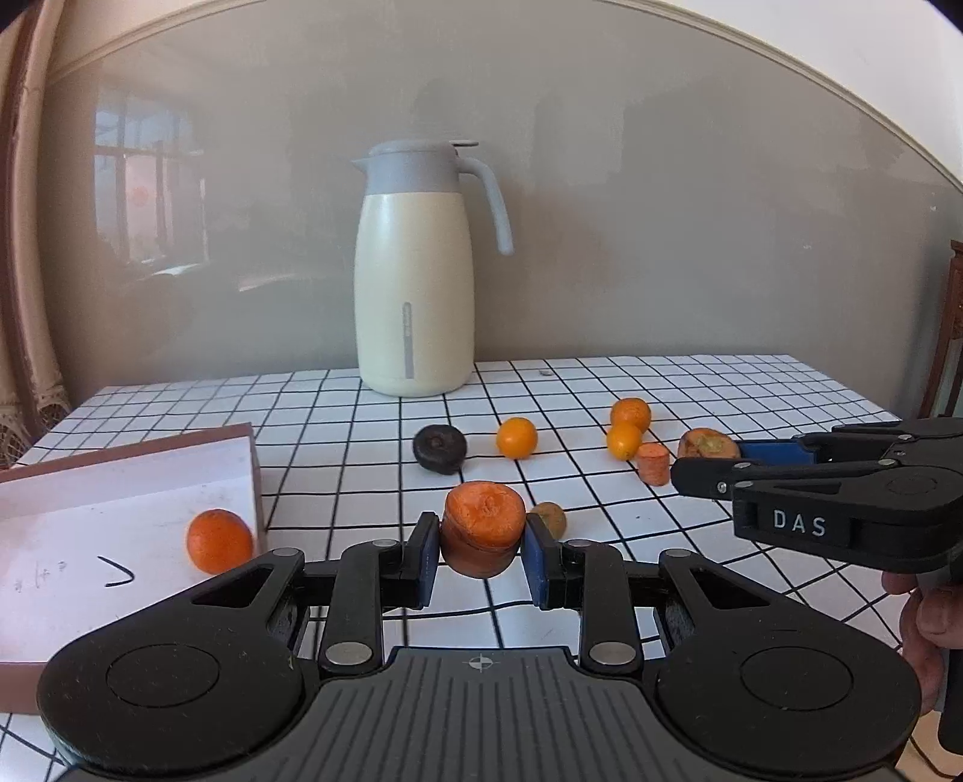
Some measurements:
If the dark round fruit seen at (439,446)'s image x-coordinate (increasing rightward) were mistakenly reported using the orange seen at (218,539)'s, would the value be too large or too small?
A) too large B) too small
B

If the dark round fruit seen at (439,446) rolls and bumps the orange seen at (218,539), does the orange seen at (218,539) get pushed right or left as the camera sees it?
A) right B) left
B

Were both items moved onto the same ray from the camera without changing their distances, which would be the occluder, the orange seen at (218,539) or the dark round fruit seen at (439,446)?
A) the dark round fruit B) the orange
B

